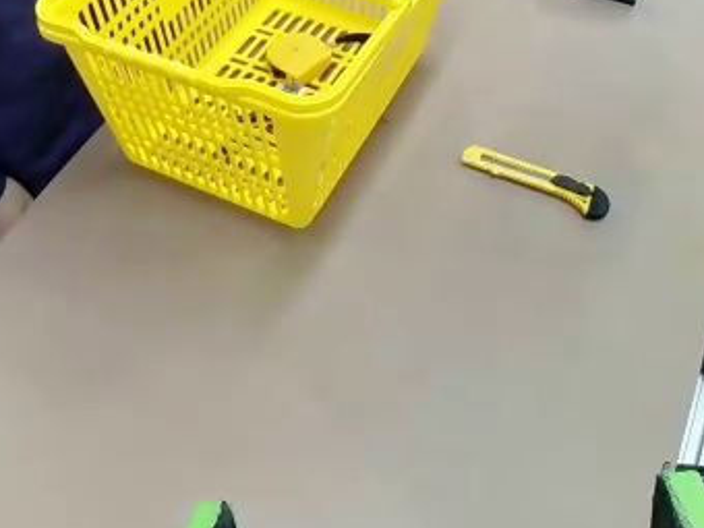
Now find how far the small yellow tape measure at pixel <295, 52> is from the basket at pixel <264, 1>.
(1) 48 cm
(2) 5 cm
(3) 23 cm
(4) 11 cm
4

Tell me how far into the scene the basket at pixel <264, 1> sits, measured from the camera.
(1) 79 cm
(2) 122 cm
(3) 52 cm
1

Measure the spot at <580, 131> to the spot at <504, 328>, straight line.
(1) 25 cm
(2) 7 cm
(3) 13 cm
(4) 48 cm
1

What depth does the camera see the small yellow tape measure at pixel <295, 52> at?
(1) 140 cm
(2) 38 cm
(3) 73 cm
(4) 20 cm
3

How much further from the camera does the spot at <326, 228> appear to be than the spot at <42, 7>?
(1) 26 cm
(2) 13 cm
2

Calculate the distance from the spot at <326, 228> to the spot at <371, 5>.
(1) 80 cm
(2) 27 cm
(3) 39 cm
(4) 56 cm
2

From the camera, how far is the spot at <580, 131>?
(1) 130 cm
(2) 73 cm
2

